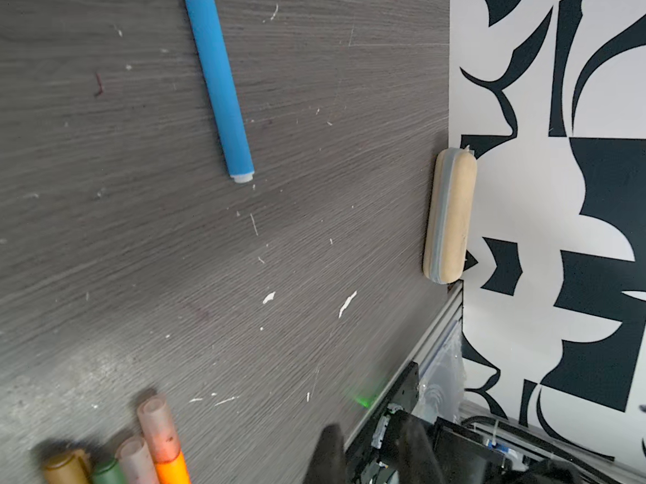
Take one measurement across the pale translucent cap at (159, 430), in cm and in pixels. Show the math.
Physical span ~ 3.7 cm
Edges: (149, 399), (169, 461)
Apparent span = sqrt((169 - 149)**2 + (461 - 399)**2) = 65 px
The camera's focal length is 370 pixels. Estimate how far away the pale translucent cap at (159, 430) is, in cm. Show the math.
Distance = focal length * physical span / apparent span = 370 * 3.7 / 65 = 21.1 cm
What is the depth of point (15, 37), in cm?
15.0
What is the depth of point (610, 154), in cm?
51.5
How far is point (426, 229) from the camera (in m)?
0.534
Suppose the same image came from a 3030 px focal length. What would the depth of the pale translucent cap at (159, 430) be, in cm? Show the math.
Distance = focal length * physical span / apparent span = 3030 * 3.7 / 65 = 172.5 cm
